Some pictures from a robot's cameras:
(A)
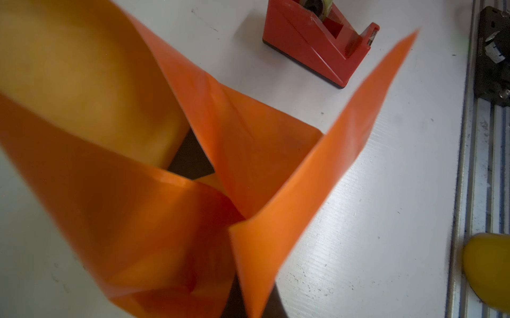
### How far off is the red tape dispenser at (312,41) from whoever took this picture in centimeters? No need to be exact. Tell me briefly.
25 cm, roughly.

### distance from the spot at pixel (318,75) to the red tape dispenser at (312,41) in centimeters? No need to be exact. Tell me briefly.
About 5 cm, straight-line.

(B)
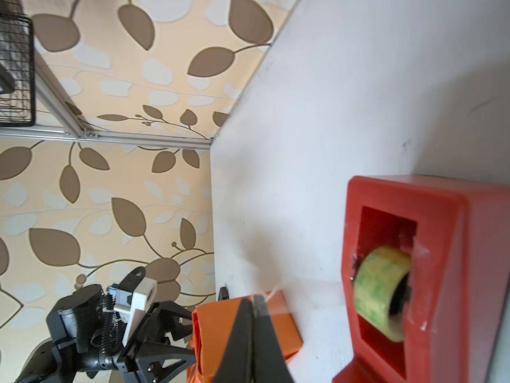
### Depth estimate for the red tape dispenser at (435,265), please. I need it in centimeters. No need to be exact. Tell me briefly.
About 9 cm from the camera.

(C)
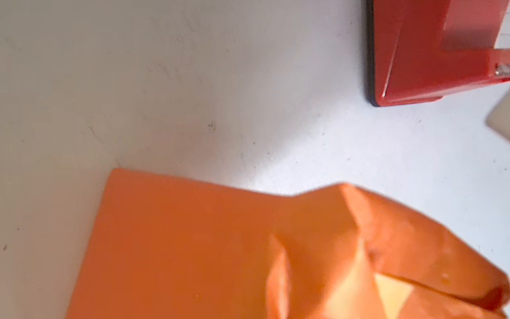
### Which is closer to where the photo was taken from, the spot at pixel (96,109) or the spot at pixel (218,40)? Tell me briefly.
Should be the spot at pixel (96,109).

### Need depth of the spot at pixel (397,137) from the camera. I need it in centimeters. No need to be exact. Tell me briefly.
Approximately 29 cm.

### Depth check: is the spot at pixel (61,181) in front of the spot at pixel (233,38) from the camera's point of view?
Yes.

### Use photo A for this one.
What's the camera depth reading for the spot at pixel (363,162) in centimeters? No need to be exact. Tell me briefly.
That's 26 cm.

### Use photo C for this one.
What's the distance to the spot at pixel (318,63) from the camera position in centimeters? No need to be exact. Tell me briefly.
It's roughly 25 cm from the lens.

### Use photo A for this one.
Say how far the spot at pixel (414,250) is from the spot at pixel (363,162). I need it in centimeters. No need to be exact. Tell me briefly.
13 cm or so.

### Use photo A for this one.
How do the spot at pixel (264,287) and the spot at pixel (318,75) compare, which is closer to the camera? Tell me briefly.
The spot at pixel (264,287) is closer to the camera.

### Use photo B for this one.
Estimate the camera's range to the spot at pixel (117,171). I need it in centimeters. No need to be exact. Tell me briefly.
The depth is 73 cm.

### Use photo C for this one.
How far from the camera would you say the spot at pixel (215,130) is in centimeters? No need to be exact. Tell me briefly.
I'd estimate 21 cm.

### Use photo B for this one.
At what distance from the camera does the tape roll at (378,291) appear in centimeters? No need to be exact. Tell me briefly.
11 cm, roughly.

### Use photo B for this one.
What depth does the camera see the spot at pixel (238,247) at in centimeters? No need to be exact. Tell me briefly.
It's roughly 53 cm from the lens.

